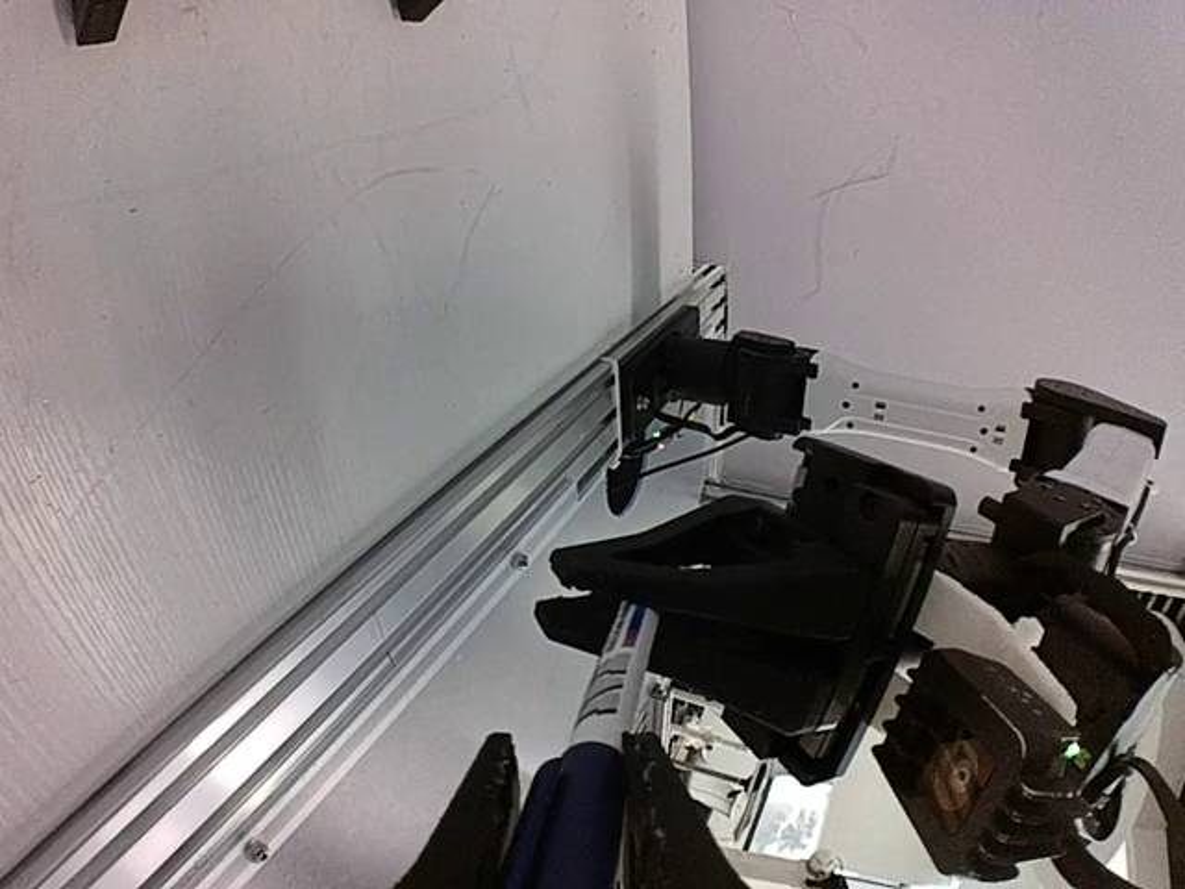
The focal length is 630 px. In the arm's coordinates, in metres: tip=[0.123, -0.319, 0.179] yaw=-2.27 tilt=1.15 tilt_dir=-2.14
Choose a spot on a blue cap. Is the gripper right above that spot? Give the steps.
Blue cap: pixel (574, 815)
Spot straight below the gripper: (87, 519)
Error right in the image ≈ -0.021 m, ignoring height (the point only appears right of the landing spot because of the viewpoint)
Error up in the image ≈ 0.012 m, ignoring height (the point only appears below the landing spot because of the viewpoint)
Image right, in the arm's axes = (cos(yaw), sin(yaw)) = (cos(-2.27), sin(-2.27)) = (-0.644, -0.765)
Image up, in the arm's axes = (-sin(yaw), cos(yaw)) = (0.765, -0.644)
Move = error right × image right + error up × image up = -0.021 × (-0.644, -0.765) + 0.012 × (0.765, -0.644) = (0.023, 0.008) m
New position = tip + move = (0.123, -0.319) + (0.023, 0.008) = (0.146, -0.311) m
Distance to move = √(0.023² + 0.008²) = 0.024 m
Lined up (within 0.02 m)? 0.024 ≥ 0.02, so no
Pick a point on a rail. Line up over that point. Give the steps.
Rail: pixel (371, 630)
Spot straight below the gripper: (87, 519)
Error right in the image ≈ 0.113 m
Error up in the image ≈ -0.106 m
Image right, in the arm's axes = (cos(yaw), sin(yaw)) = (cos(-2.27), sin(-2.27)) = (-0.644, -0.765)
Image up, in the arm's axes = (-sin(yaw), cos(yaw)) = (0.765, -0.644)
Move = error right × image right + error up × image up = 0.113 × (-0.644, -0.765) + (-0.106) × (0.765, -0.644) = (-0.154, -0.018) m
New position = tip + move = (0.123, -0.319) + (-0.154, -0.018) = (-0.031, -0.337) m
Distance to move = √((-0.154)² + (-0.018)²) = 0.155 m
Lined up already (within 0.02 m)? 0.155 ≥ 0.02, so no
